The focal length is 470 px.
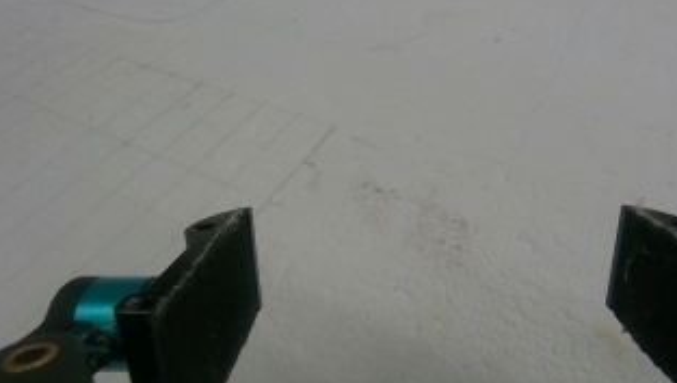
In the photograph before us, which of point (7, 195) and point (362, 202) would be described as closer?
point (362, 202)

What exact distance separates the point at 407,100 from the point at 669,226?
14.9 centimetres

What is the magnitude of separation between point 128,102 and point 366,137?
0.119m

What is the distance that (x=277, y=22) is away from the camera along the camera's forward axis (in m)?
0.278

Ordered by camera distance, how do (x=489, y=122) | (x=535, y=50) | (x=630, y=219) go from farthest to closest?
(x=535, y=50) → (x=489, y=122) → (x=630, y=219)

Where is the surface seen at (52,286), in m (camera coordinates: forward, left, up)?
(0.166, 0.096, -0.032)

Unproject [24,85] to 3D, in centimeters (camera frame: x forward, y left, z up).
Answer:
(25.6, 15.8, 5.3)

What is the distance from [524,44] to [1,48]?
288mm

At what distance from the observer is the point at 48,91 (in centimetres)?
25.0

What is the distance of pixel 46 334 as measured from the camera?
66 mm

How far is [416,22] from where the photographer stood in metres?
0.264

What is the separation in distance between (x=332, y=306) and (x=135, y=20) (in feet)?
0.764

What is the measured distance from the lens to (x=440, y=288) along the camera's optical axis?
0.484 ft

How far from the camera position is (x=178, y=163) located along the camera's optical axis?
0.665 ft

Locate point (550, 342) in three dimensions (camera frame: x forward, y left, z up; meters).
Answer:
(0.130, -0.062, -0.044)

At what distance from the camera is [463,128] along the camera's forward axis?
0.653 ft

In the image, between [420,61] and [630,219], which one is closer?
[630,219]

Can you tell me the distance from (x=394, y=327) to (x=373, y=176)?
0.065 meters

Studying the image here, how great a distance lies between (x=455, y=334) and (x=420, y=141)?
8.7 cm

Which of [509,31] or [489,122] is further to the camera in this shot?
[509,31]

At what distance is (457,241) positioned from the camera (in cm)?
15.9

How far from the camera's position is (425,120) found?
206 millimetres

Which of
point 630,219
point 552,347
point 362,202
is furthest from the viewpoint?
point 362,202
